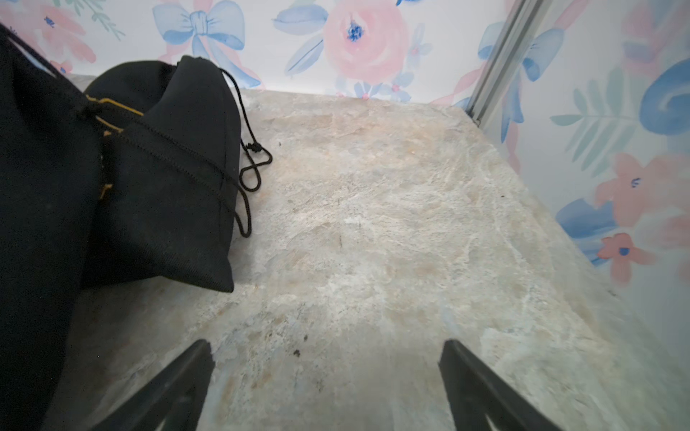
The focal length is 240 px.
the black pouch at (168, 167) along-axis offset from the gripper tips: 95 millimeters
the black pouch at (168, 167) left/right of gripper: left
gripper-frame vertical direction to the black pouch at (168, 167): up
